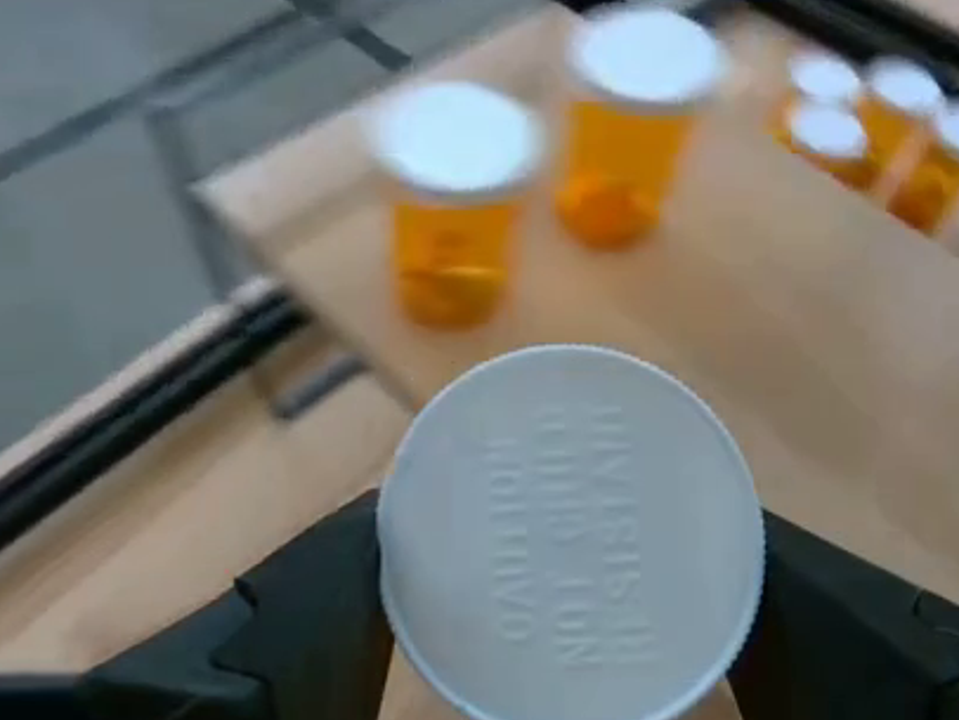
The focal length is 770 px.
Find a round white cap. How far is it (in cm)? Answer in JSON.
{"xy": [454, 133], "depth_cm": 20.8}
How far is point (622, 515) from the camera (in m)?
0.088
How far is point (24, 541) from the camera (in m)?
0.355
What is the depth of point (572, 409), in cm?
9.1
